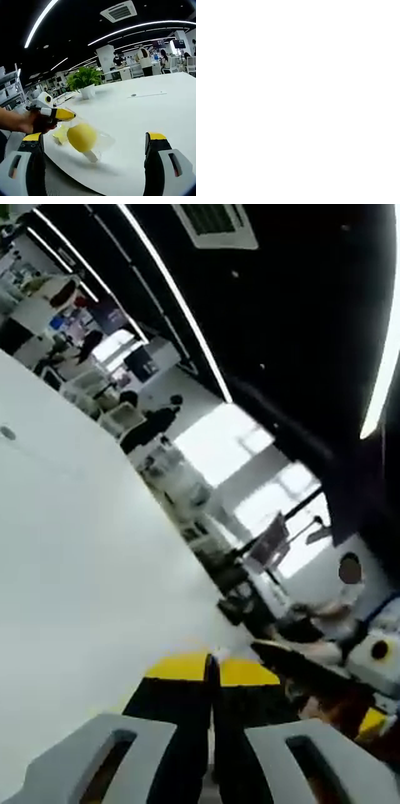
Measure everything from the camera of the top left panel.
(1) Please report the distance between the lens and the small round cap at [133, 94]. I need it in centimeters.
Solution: 60.4
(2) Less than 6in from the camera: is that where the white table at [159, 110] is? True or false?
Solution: False.
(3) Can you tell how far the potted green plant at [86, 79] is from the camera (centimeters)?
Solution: 77.7
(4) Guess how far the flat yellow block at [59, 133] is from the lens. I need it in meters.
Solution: 0.356
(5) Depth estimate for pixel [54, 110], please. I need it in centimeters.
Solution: 21.5
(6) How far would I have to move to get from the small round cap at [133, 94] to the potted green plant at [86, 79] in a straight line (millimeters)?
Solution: 439
